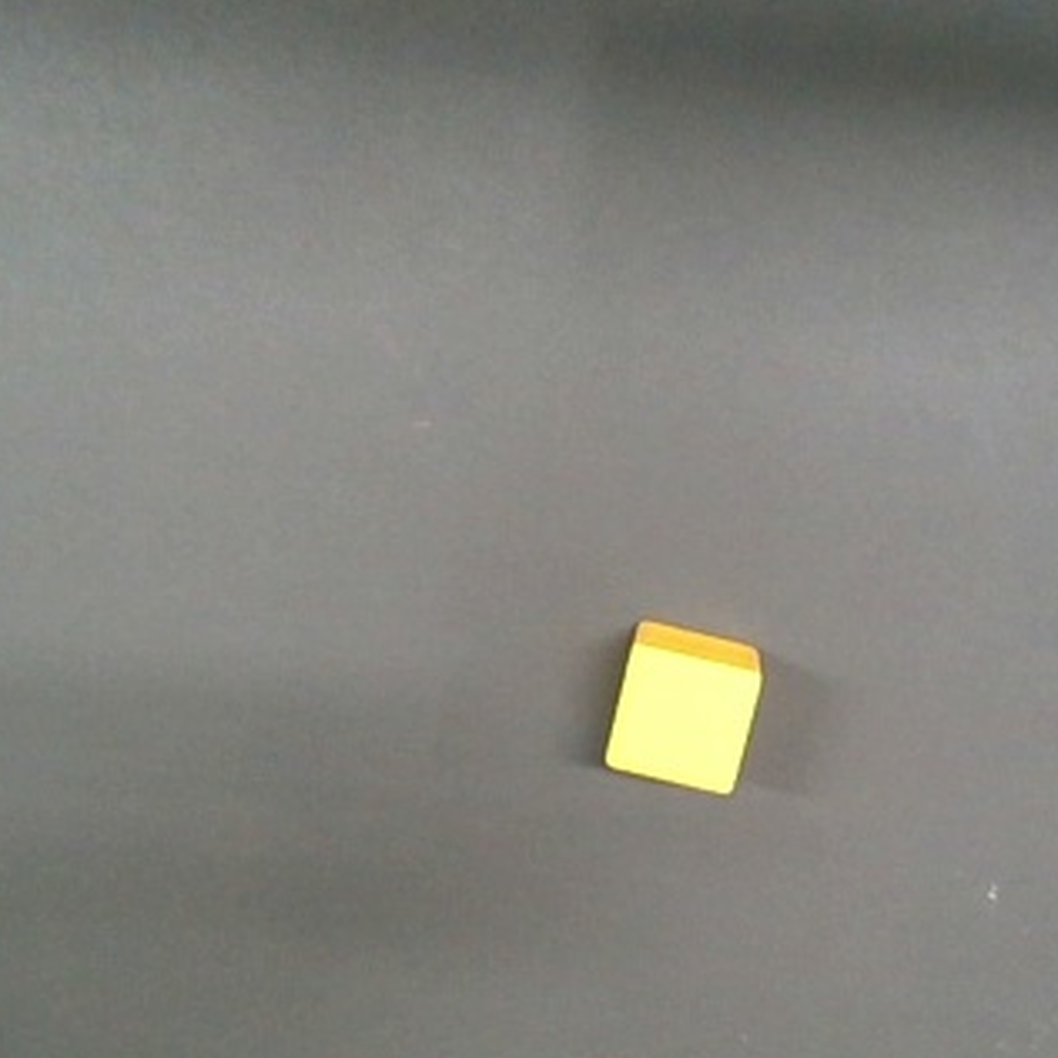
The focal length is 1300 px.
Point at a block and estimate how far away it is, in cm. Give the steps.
Position in the image: (694, 684)
Endpoints: (623, 693), (750, 723)
Span in the image = √((750 − 623)² + (723 − 693)²) = 130 px
Physical span ≈ 5.0 cm
Distance = focal length × physical span ÷ span in the image = 1300 × 5.0 ÷ 130 = 50.0 cm
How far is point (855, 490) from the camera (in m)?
0.52
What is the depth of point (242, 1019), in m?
0.58
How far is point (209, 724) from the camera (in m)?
0.55
